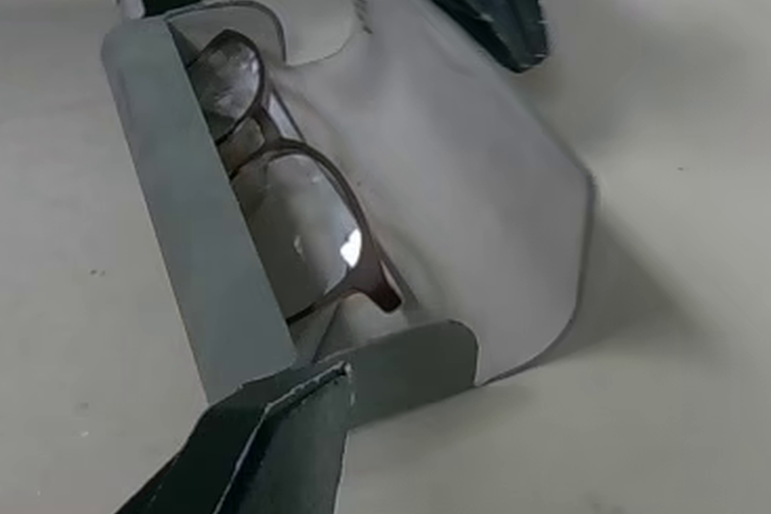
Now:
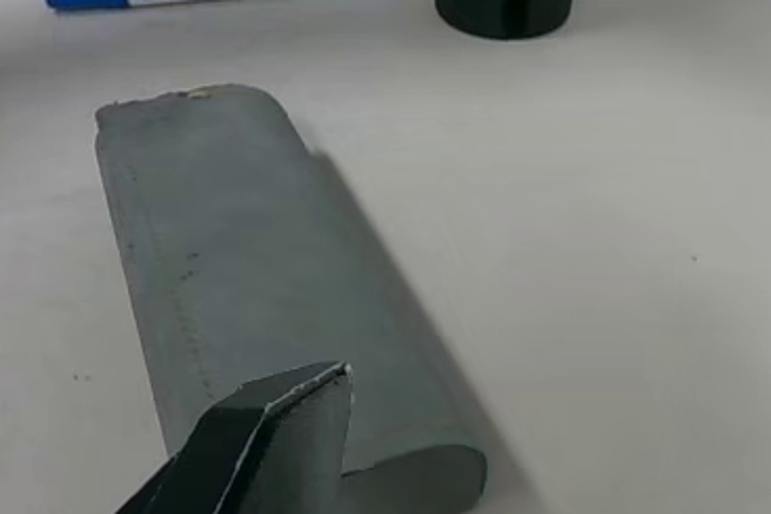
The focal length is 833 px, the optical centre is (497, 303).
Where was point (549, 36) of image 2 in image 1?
out of view
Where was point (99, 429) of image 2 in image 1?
[119, 318]
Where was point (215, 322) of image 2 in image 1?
[229, 215]
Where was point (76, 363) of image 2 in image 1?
[94, 260]
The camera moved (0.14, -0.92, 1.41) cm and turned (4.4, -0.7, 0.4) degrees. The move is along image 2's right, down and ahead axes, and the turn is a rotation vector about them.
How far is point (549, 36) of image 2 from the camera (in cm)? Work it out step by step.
In image 1: out of view, so can't triangulate
Depth ≈ 33.9 cm
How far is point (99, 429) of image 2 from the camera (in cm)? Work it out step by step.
In image 1: (119, 318)
Lens distortion: small
Corrected for the turn = (119, 318) rotated by (-4.4, 0.7, -0.4) degrees = (130, 385)
Shift in y = 385 − 429 = -44 px
Pixels from centre = 385 − 303 = 82 px
Depth = (focal length × move down − pixels from centre × move ahead) ÷ shift = (833 × (-0.92) − 82 × 1.41) ÷ (-44) = (-766.36 − 115.62) ÷ (-44) = -881.98 ÷ (-44) = 20.0 cm
